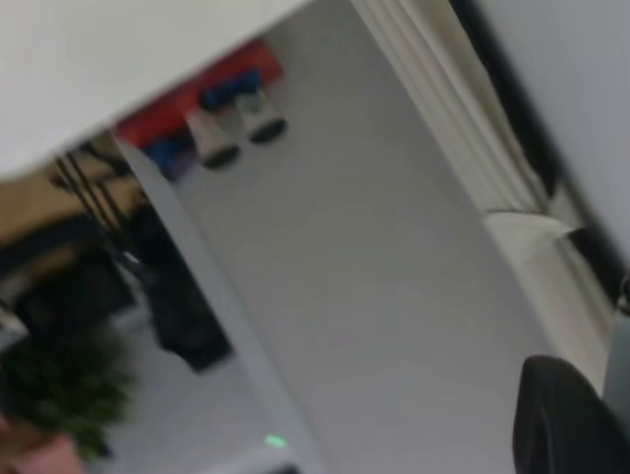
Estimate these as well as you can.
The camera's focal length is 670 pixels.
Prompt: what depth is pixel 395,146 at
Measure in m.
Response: ~1.459 m

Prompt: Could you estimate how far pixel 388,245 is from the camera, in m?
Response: ~1.478 m

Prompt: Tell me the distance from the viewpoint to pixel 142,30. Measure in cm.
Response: ~55.7 cm

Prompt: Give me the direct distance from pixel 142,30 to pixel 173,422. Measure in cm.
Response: ~201.6 cm

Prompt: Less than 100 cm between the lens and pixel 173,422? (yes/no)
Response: No

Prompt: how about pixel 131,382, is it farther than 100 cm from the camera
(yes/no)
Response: Yes

